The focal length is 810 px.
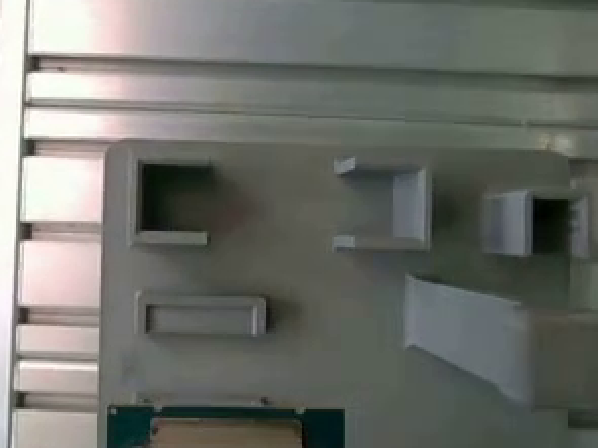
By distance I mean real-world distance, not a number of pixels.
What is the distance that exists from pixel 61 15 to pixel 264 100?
105 millimetres

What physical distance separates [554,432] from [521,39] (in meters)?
0.186

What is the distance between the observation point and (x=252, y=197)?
0.376m

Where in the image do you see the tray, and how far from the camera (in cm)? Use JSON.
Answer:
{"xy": [341, 290], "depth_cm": 38.3}

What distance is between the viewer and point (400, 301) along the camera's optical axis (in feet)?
1.270

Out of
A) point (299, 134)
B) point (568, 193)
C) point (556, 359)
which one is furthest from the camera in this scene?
point (299, 134)

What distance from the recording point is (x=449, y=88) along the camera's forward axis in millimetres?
398

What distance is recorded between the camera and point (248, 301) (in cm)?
36.4

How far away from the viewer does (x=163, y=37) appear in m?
0.377

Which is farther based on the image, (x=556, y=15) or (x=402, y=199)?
(x=556, y=15)

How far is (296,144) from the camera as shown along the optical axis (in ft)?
1.246

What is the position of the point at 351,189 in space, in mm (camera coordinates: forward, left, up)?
(383, -23, 16)

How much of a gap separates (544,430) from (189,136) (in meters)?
0.216

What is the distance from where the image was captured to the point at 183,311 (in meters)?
0.363

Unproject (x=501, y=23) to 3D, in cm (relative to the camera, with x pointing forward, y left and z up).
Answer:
(40.1, -9.6, 9.7)

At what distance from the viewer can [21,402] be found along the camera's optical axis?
1.213 feet

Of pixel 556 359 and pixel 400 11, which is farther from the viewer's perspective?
pixel 400 11

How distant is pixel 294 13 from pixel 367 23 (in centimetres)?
3.5
